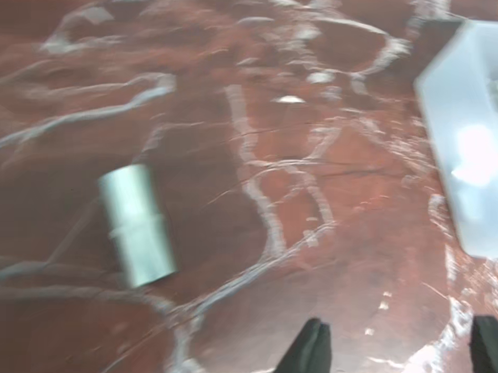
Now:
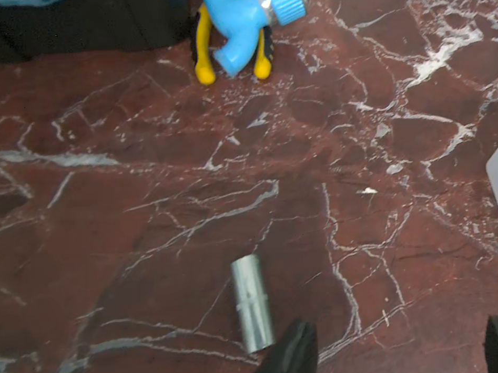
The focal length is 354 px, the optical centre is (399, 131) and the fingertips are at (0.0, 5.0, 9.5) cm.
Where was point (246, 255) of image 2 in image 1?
[123, 167]
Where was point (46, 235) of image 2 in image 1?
out of view
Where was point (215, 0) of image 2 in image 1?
out of view
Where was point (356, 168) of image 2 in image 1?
[273, 72]
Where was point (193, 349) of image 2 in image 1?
[48, 286]
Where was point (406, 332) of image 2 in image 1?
[332, 251]
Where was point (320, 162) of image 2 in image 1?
[227, 59]
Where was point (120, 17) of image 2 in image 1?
out of view
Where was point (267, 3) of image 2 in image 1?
out of view
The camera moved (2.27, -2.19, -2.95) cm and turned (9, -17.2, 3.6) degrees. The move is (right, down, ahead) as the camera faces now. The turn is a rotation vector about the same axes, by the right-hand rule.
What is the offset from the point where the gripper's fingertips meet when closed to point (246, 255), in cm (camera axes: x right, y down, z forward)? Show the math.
Same point in image 1: (123, 167)
Lens distortion: small, but non-square pixels can throw off triangulation
Depth ≈ 22.1 cm
Right of the camera ≈ -9.6 cm
Down from the camera ≈ 7.3 cm
Offset = (right, down, depth) - fingertips = (-9.6, 7.3, 22.1) - (0.0, 5.0, 9.5) = (-9.6, 2.3, 12.6) cm
Between the fingers? no
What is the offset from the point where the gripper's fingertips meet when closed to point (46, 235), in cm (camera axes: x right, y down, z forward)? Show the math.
Same point in image 1: out of view, so can't triangulate
Depth ≈ 19.9 cm
Right of the camera ≈ -20.0 cm
Down from the camera ≈ 5.5 cm
Offset = (right, down, depth) - fingertips = (-20.0, 5.5, 19.9) - (0.0, 5.0, 9.5) = (-20.0, 0.5, 10.4) cm
Between the fingers? no
